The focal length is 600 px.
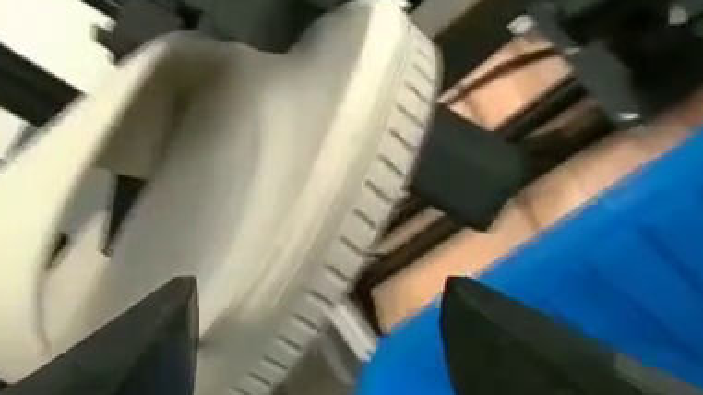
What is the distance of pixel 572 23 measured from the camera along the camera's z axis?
1.576ft

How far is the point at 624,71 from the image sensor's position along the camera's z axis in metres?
0.554

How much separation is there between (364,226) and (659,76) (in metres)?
0.493

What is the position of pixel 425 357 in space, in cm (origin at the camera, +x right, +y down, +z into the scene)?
(4.2, 9.5, 36.3)

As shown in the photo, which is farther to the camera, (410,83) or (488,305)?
(410,83)

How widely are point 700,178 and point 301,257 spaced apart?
0.252 meters

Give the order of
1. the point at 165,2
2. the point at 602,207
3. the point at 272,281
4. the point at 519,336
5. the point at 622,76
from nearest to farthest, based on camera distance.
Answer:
the point at 519,336 → the point at 272,281 → the point at 165,2 → the point at 602,207 → the point at 622,76

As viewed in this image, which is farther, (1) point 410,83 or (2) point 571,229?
(2) point 571,229

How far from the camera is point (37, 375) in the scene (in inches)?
2.52

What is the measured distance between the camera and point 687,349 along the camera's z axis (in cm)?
41.7

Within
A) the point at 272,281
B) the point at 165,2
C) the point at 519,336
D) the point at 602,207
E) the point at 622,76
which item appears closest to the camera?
the point at 519,336

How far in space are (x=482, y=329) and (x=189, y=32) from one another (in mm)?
126

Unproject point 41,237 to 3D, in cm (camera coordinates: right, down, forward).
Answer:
(-7.8, 1.0, 14.3)

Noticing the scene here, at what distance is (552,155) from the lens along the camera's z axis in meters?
0.580

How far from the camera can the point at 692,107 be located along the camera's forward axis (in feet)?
1.707

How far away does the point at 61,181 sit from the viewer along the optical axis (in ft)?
0.468

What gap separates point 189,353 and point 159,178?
9.7cm

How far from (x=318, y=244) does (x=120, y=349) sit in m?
0.052

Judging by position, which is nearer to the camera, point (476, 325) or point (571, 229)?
point (476, 325)

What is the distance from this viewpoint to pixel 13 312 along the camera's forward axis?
0.148 metres

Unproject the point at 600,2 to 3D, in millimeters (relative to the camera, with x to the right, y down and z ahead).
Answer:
(180, -143, 465)

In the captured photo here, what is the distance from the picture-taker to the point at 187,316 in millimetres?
91
